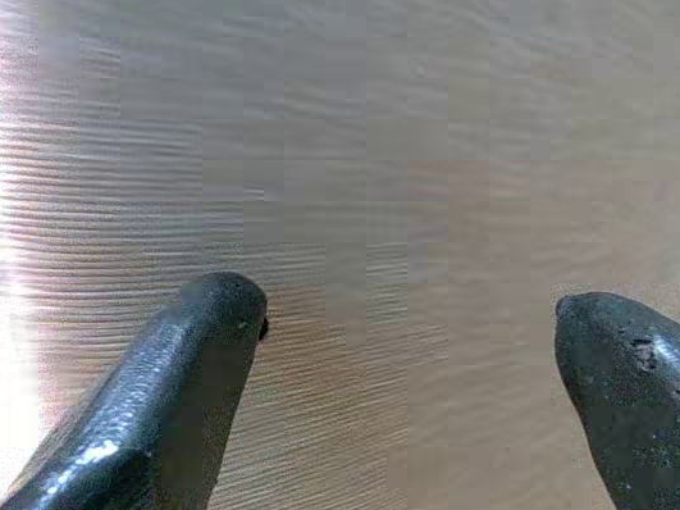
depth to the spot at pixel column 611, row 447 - 77 millimetres
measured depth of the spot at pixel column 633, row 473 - 71 millimetres
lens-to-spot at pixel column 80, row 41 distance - 96 millimetres
